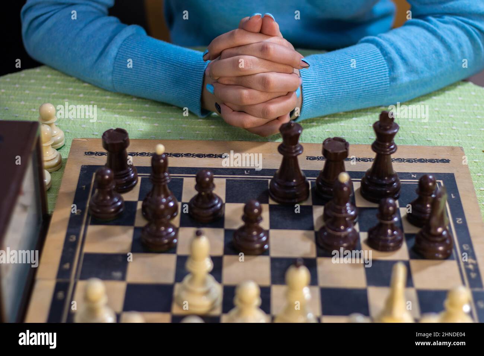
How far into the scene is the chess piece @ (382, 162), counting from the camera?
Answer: About 77 centimeters.
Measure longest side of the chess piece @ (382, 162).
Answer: About 8 centimeters.
